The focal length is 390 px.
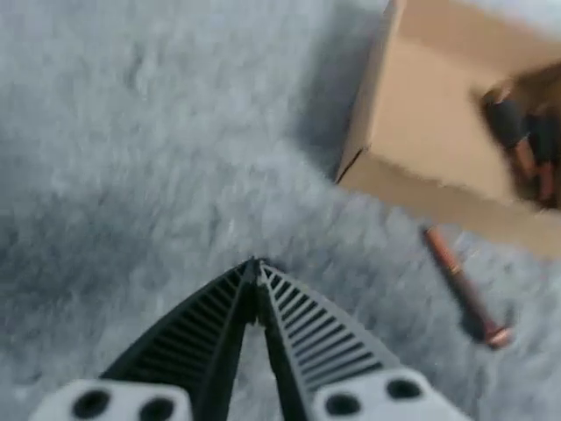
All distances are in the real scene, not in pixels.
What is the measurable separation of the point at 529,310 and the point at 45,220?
0.266 metres

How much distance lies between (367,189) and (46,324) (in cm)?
17.7

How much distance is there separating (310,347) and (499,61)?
0.299 metres

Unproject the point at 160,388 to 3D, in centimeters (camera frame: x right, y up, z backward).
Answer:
(-2.2, -3.3, -7.4)

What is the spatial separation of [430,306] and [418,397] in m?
0.155

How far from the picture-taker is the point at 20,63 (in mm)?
235

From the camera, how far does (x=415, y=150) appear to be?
258 mm

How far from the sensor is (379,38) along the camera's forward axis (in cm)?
25.9

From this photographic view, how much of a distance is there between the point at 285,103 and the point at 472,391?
0.195 metres

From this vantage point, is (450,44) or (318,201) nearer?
(318,201)

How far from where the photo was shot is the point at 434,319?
0.703 feet

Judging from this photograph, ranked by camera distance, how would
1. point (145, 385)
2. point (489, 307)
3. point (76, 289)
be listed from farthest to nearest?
point (489, 307)
point (76, 289)
point (145, 385)

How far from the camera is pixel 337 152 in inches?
9.76

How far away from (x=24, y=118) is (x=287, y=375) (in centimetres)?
21.4

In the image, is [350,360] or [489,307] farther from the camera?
[489,307]

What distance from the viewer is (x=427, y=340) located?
20.9 centimetres

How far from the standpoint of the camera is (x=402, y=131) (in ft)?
0.865

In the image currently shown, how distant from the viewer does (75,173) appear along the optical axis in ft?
0.697

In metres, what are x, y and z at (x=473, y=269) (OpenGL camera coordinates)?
(0.113, -0.034, -0.230)

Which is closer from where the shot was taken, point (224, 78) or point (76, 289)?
point (76, 289)

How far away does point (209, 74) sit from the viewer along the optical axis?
255mm

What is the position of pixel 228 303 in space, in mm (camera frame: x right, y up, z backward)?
(-14, -26, -110)

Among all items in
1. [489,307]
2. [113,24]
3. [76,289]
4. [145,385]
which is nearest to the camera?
[145,385]
